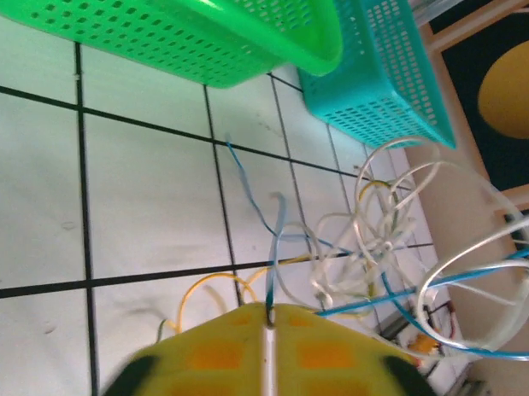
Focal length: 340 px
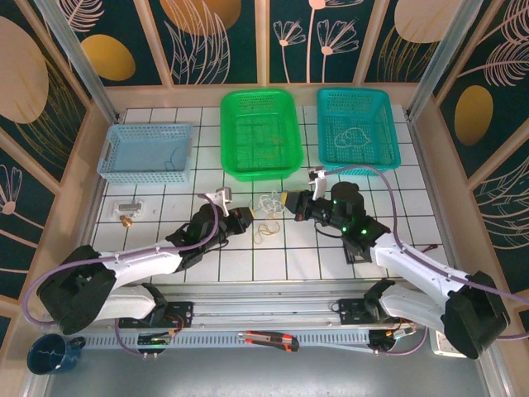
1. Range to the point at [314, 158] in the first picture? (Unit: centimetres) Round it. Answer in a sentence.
That's 38 centimetres.
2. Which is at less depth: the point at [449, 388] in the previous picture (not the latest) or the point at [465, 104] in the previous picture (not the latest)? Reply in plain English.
Should be the point at [449, 388] in the previous picture (not the latest).
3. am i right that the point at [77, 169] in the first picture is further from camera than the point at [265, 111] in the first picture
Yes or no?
no
